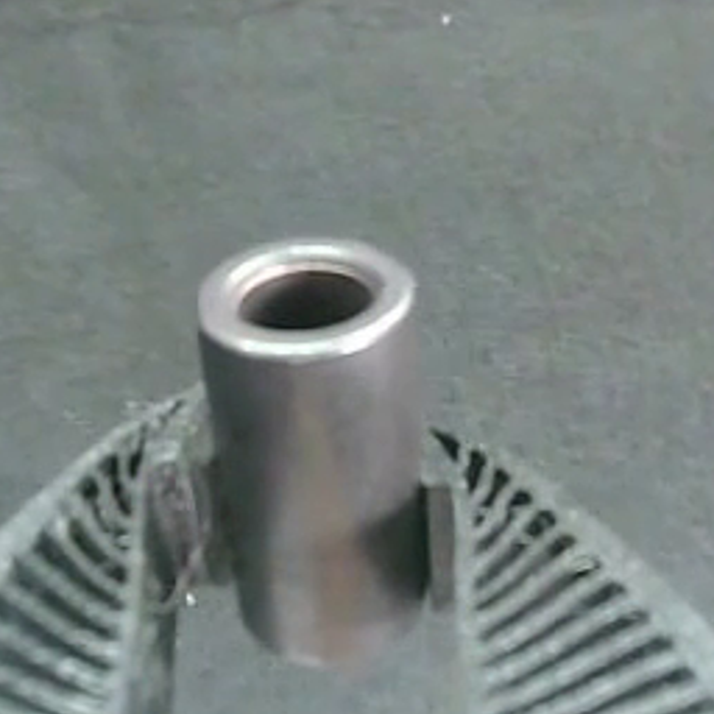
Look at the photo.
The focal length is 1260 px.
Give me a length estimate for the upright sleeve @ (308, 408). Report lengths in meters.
0.042
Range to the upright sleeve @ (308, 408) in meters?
0.111
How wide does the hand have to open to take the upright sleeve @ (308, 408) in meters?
0.020
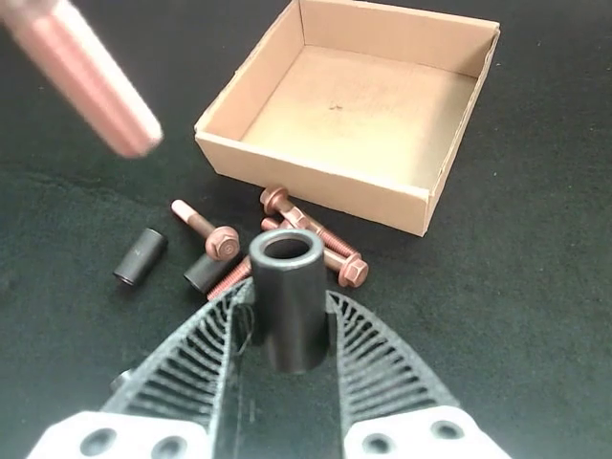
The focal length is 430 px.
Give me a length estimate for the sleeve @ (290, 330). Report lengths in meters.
0.042
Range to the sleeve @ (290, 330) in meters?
0.118
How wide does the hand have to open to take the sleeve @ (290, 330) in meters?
0.019
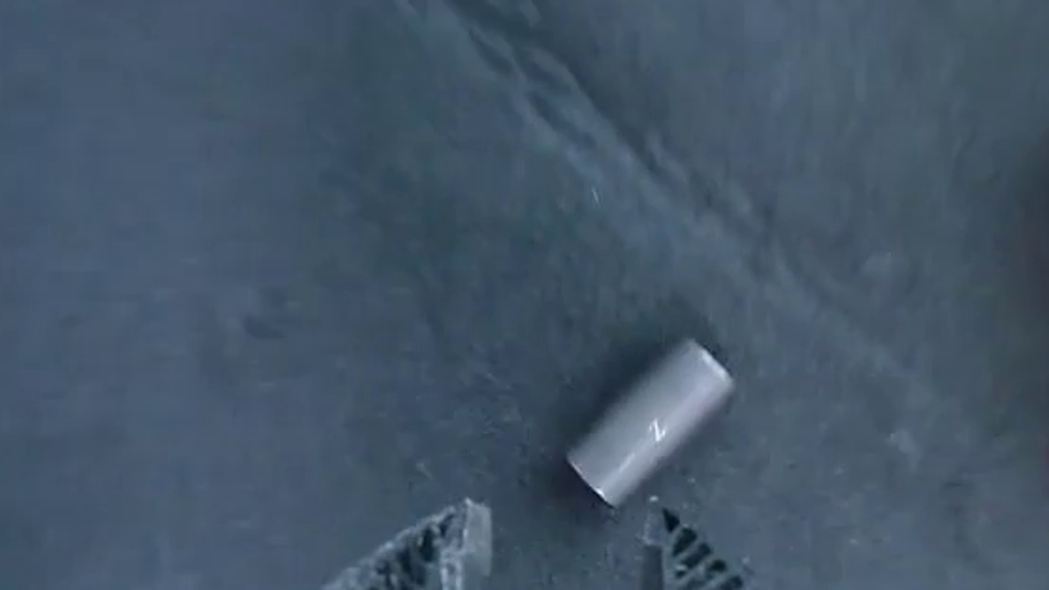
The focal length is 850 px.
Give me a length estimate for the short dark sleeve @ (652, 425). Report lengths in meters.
0.038
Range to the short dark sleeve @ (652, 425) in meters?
0.177
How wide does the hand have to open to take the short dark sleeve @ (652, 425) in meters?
0.016
